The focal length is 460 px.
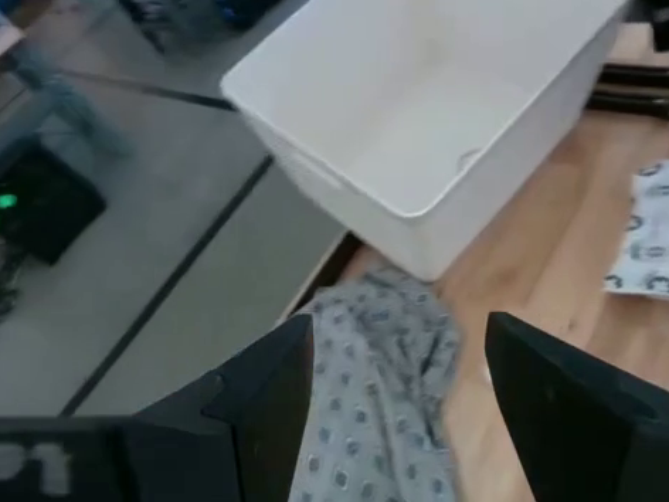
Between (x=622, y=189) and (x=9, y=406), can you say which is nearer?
(x=622, y=189)

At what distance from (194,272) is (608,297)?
6.053 ft

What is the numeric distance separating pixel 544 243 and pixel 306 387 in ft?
1.725

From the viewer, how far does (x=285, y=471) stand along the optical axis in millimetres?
83

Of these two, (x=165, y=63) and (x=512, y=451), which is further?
(x=165, y=63)

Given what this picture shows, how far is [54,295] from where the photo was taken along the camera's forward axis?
2407mm

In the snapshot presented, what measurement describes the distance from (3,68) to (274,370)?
10.689 feet

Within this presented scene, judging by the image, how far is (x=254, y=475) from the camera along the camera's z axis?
0.066 metres

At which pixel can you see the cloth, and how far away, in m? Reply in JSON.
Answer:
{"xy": [376, 377], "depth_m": 0.461}

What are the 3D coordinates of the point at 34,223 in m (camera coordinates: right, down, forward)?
(-1.566, -0.144, 2.483)

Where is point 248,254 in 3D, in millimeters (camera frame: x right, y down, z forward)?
(-368, 16, 2013)

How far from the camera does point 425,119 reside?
2.277 ft

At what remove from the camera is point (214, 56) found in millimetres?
3266

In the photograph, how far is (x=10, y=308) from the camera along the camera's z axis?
2.479 metres

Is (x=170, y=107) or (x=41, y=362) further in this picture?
(x=170, y=107)

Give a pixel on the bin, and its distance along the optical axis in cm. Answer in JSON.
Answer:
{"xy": [437, 101], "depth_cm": 70.3}

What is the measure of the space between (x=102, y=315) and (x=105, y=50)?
301.2cm

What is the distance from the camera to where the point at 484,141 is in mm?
635

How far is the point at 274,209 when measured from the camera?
6.949 ft
